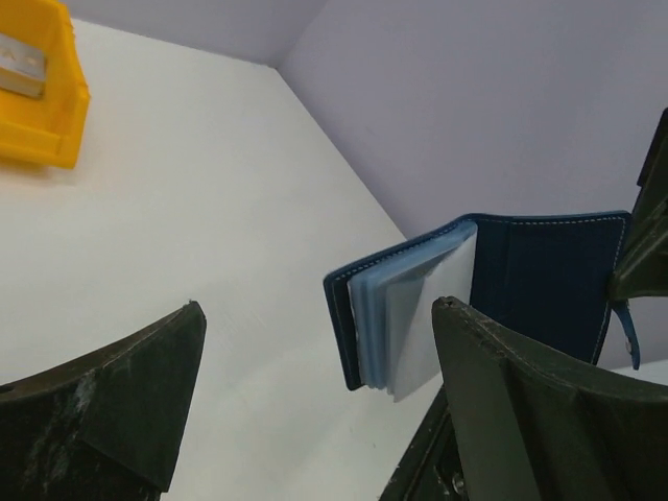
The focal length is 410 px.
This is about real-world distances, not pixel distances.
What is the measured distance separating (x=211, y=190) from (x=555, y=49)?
61.0 centimetres

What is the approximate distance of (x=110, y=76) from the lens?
0.520 metres

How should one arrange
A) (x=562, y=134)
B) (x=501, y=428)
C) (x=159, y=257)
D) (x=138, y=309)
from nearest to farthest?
(x=501, y=428) → (x=138, y=309) → (x=159, y=257) → (x=562, y=134)

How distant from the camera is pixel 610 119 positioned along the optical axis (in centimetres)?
66.3

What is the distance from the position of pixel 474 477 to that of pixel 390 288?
9.7cm

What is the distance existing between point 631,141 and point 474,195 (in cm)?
26.3

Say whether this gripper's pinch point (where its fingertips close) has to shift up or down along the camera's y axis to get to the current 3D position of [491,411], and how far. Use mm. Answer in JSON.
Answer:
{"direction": "down", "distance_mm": 17}

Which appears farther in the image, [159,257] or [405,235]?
[405,235]

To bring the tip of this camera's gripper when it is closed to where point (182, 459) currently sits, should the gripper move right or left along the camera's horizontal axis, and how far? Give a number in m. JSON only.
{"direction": "left", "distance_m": 0.115}

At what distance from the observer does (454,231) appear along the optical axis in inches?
8.05

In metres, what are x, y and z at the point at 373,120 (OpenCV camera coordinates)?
(0.077, -0.287, 0.868)

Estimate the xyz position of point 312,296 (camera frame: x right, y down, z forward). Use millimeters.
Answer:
(-32, 54, 540)

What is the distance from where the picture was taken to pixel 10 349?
28.4 cm

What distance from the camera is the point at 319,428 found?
16.70 inches

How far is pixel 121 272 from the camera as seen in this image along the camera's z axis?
1.226 ft

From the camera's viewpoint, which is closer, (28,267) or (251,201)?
(28,267)

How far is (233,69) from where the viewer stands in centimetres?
77.5

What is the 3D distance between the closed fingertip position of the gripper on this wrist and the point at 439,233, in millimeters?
84

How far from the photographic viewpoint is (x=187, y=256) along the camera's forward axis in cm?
43.7

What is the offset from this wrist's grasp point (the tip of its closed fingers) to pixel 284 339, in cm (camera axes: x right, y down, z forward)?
(-5.3, 7.6, 31.2)

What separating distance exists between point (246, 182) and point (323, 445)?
0.364 m

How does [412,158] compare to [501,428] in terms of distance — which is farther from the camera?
[412,158]

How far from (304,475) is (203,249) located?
255 millimetres

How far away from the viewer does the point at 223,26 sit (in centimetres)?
72.4

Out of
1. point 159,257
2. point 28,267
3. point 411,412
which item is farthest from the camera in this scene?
point 411,412

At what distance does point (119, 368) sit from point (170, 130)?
1.704 feet

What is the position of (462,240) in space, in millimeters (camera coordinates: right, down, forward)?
(62, -7, 202)
